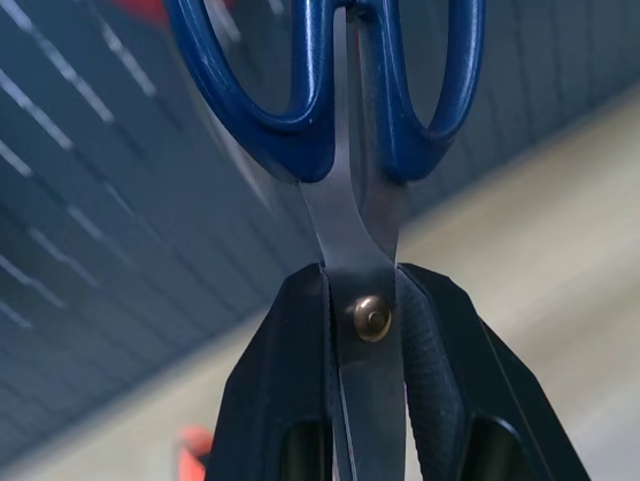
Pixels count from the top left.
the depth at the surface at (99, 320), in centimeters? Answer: 29.7 cm or so.
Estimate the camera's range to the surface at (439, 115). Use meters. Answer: 0.103 m or so.
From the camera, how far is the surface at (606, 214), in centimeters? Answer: Looks like 27.1 cm.
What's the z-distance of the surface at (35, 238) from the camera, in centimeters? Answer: Around 24.8 cm.
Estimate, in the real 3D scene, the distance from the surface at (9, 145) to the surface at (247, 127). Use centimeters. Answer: They're about 19.4 cm apart.
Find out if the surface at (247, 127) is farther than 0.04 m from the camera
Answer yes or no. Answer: Yes
